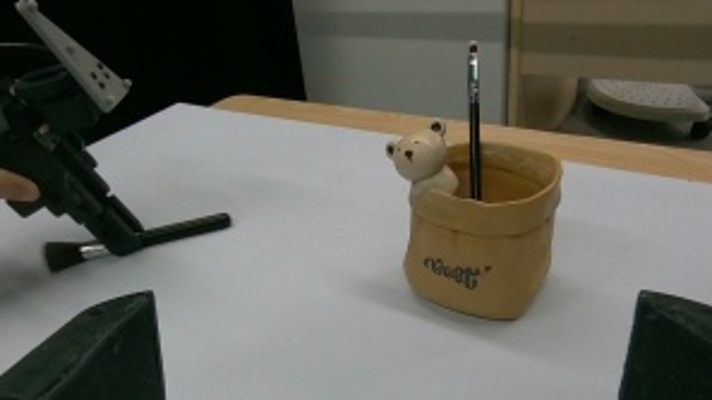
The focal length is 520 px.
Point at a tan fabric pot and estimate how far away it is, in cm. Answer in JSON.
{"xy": [480, 240], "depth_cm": 25.9}
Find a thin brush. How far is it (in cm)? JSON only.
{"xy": [63, 252], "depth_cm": 40.4}
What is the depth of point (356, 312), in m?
0.314
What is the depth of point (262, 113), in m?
0.682
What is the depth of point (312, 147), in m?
0.523
